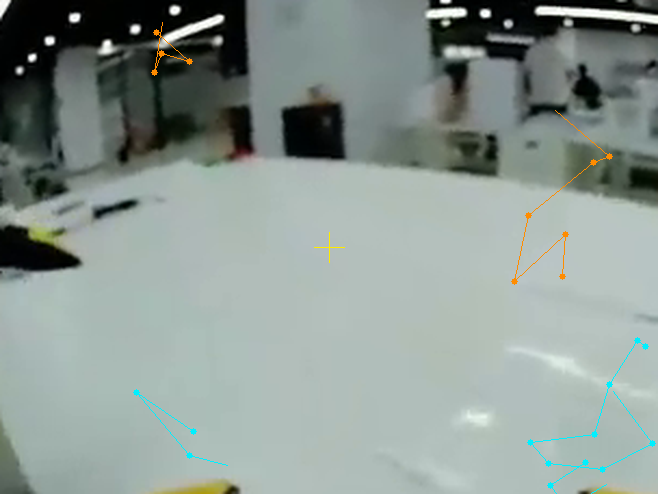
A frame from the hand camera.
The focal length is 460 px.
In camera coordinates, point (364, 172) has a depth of 1.36 m.
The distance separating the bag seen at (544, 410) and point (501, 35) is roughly 5.67 m.
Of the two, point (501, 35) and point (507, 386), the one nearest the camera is point (507, 386).
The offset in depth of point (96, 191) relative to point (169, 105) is -4.00 m.
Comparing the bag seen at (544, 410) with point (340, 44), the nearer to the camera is the bag seen at (544, 410).
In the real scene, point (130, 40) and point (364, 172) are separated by 5.28 m, point to point.
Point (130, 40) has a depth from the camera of 5.15 m.
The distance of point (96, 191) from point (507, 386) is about 1.45 m.
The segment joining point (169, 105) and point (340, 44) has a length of 3.46 m.
